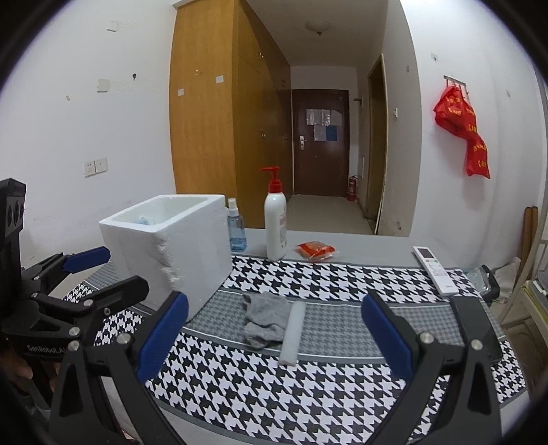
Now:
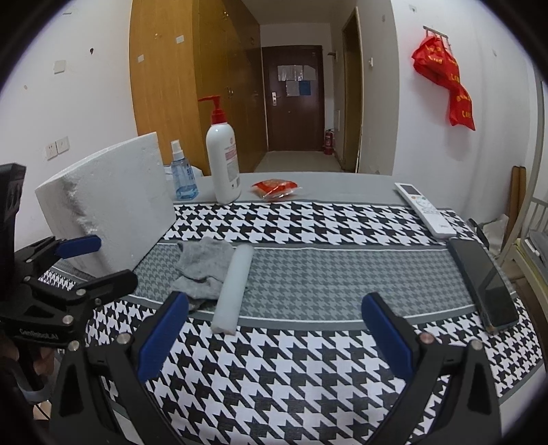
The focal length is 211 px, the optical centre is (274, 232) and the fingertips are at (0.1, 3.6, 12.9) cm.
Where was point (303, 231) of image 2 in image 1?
[340, 290]
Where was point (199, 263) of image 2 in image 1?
[263, 313]
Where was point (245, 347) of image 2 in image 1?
[303, 374]
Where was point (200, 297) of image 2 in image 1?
[269, 339]
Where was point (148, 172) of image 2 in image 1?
[217, 230]
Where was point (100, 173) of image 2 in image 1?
[185, 232]
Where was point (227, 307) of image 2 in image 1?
[289, 347]
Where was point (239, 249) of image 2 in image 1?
[295, 305]
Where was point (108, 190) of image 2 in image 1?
[189, 246]
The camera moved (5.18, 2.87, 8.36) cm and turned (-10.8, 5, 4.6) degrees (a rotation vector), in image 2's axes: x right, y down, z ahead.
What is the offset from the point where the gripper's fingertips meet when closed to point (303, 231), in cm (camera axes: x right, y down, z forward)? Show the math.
Match in image 1: (340, 290)
Lens distortion: too large to triangulate
Estimated depth ≈ 29.4 cm
Right of the camera ≈ 4.2 cm
Down from the camera ≈ -0.2 cm
Offset = (right, down, depth) − fingertips = (4.2, -0.2, 29.4) − (0.1, 3.6, 12.9) = (4.1, -3.8, 16.5) cm
If I closed now, would that point be between the fingertips? no
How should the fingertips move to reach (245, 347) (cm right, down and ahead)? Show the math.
Match in image 1: (303, 374)
Lens distortion: too large to triangulate
Estimated depth ≈ 16.0 cm
Right of the camera ≈ -2.5 cm
Down from the camera ≈ 9.8 cm
Offset = (right, down, depth) − fingertips = (-2.5, 9.8, 16.0) − (0.1, 3.6, 12.9) = (-2.6, 6.2, 3.1) cm
If I closed now, would that point be between the fingertips? no
